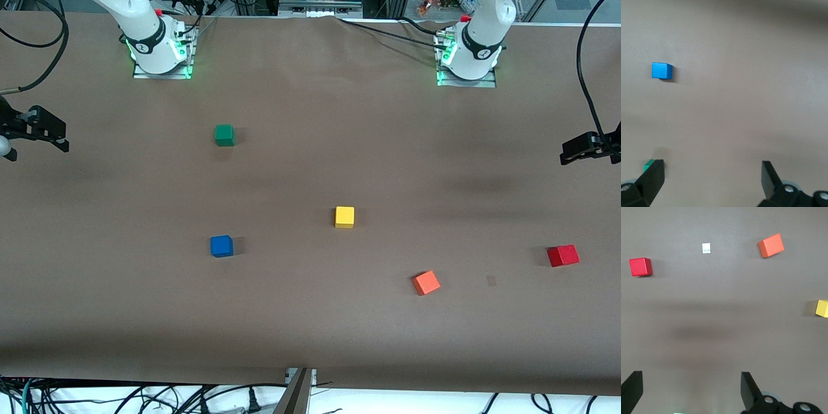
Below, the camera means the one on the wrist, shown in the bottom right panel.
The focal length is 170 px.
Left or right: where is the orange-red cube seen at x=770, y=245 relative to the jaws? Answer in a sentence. Relative to the end effector, the orange-red cube seen at x=770, y=245 falls on the right.
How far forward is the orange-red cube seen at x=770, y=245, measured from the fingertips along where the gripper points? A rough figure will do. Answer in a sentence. The fingertips would come level with the orange-red cube seen at x=770, y=245 after a forward move of 13 in.
